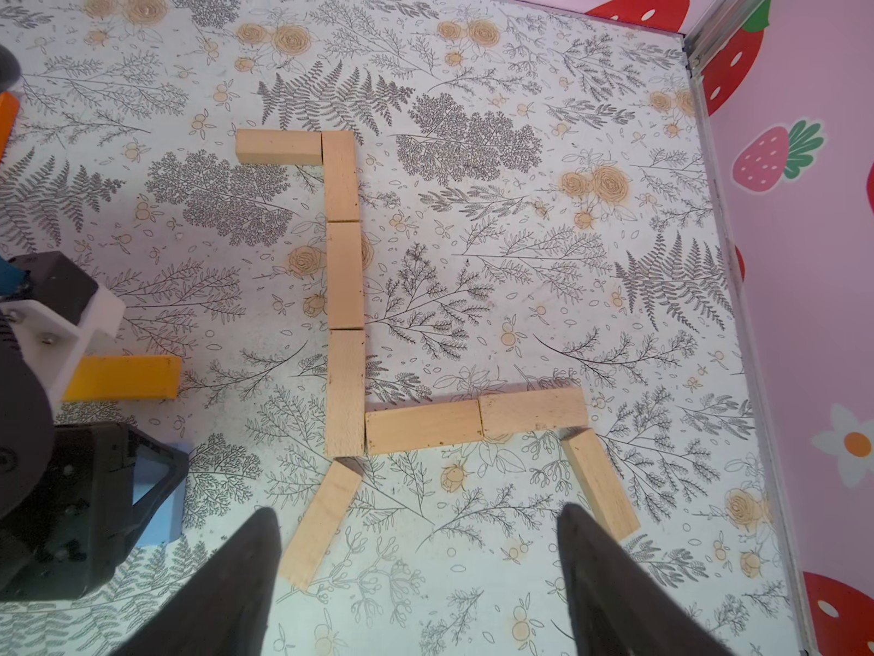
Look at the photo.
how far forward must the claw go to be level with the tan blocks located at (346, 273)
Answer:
Looking down the gripper's axis, the fingertips are behind the tan blocks located at (346, 273) by 0.23 m.
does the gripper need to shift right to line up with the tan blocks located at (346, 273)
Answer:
No.
